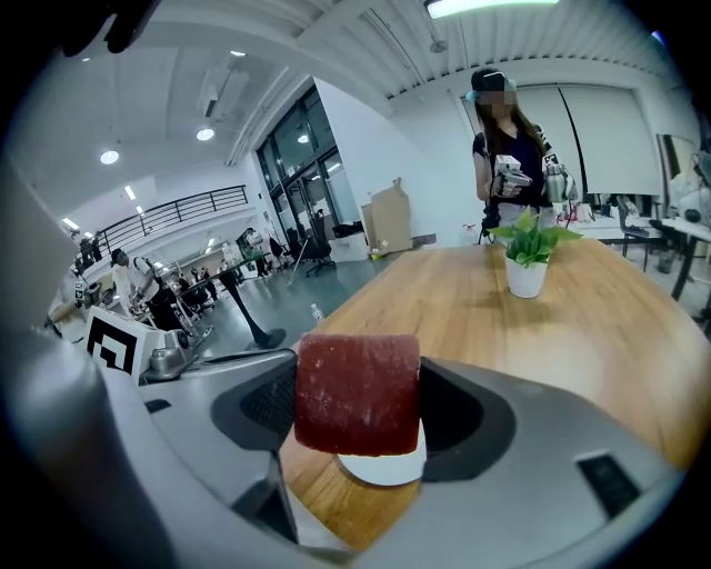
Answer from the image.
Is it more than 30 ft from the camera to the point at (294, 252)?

no

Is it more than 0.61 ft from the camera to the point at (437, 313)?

yes

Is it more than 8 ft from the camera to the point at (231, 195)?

yes

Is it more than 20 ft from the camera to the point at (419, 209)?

no

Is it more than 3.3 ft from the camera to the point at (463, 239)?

yes

